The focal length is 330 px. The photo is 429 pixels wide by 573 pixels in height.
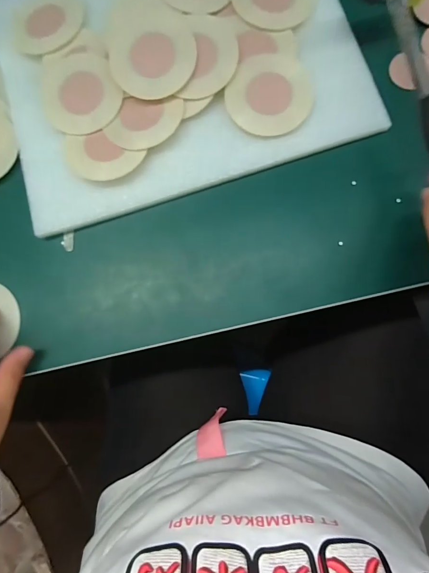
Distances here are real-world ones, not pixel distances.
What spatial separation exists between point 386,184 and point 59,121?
336 mm

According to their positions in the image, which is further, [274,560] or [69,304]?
[69,304]

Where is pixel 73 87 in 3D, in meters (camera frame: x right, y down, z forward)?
(-0.146, -0.206, 0.346)

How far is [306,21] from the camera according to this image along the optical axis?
0.347 m

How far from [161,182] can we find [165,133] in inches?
1.96

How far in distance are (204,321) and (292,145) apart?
0.198m

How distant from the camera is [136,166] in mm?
338

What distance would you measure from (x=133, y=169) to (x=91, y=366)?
540mm

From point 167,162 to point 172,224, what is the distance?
0.208ft

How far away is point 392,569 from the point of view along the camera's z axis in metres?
0.200

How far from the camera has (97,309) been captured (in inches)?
13.19

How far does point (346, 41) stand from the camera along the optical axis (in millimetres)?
346

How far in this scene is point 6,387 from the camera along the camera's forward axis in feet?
0.985

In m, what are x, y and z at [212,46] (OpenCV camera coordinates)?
(-0.002, -0.239, 0.334)

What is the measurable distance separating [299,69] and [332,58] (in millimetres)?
35

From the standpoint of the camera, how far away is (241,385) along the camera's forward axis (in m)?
0.544

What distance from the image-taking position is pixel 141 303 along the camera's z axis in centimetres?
33.2

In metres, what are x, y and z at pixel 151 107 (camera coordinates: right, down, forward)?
(-0.064, -0.181, 0.339)

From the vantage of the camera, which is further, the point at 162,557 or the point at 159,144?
the point at 159,144

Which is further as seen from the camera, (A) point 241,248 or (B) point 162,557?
(A) point 241,248

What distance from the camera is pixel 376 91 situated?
336mm
